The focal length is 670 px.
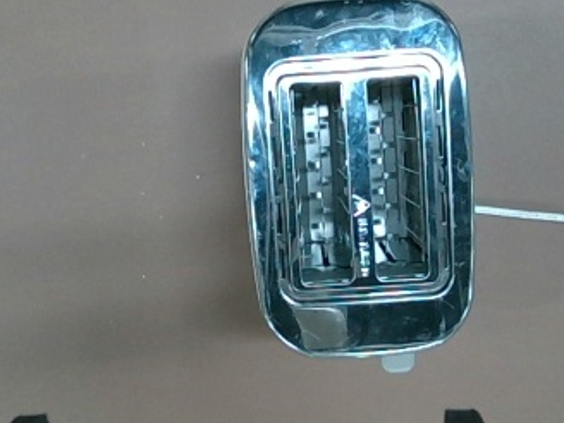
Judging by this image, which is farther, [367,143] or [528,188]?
[528,188]

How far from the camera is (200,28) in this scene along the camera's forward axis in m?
0.612

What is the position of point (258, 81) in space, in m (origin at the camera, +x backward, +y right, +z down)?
(-0.442, -0.015, -0.087)

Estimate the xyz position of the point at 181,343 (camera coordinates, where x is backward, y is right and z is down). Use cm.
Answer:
(-65.3, -9.7, 12.7)

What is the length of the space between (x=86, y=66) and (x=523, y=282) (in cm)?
46.2

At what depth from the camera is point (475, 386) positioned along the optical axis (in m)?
0.651

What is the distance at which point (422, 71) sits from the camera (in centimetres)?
44.0

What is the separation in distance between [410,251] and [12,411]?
42.7cm

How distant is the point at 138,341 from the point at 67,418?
0.350 feet

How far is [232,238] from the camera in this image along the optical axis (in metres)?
0.637

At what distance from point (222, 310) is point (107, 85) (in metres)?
0.240

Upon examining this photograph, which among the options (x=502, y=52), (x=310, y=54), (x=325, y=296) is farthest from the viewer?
(x=502, y=52)

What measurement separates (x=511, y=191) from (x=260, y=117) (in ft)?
0.966

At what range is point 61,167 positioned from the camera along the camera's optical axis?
24.92 inches

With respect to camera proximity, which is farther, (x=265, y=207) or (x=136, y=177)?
(x=136, y=177)

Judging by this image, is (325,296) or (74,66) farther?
(74,66)

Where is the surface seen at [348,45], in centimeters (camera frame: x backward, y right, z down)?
(-43.3, 4.4, -10.9)

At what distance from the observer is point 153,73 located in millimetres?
619

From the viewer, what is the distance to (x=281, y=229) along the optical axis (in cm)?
45.8

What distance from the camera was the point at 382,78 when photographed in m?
0.440

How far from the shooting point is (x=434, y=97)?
44.5cm

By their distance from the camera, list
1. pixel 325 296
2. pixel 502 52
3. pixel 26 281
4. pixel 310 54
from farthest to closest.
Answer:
pixel 26 281 → pixel 502 52 → pixel 325 296 → pixel 310 54

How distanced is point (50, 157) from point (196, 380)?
0.257 meters
